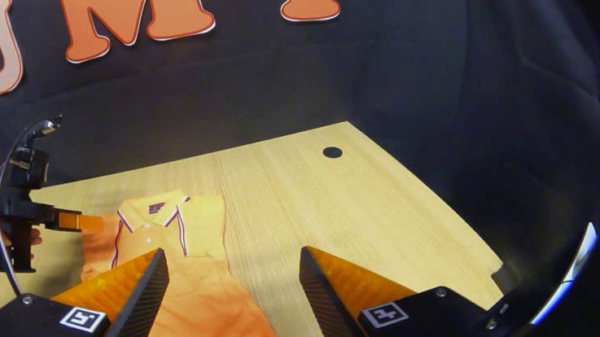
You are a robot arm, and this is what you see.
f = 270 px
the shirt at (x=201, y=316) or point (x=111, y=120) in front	shirt at (x=201, y=316)
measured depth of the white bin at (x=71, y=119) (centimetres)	not in the image
